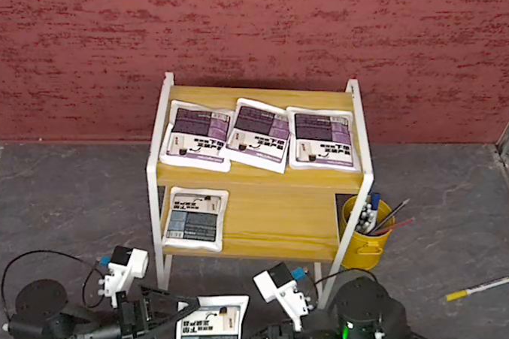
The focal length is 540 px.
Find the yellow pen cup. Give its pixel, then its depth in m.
(374, 219), 0.983 m
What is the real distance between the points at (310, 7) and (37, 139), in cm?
68.6
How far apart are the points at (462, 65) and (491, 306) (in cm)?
48.3
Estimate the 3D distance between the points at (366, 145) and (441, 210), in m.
0.474
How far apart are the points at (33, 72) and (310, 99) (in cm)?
61.0
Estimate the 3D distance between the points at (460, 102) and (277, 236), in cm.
59.4
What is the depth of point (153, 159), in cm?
72.1
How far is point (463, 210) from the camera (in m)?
1.129
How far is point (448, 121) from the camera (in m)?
1.223
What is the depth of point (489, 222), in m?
1.111
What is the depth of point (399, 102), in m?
1.181
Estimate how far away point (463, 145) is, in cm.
124.1
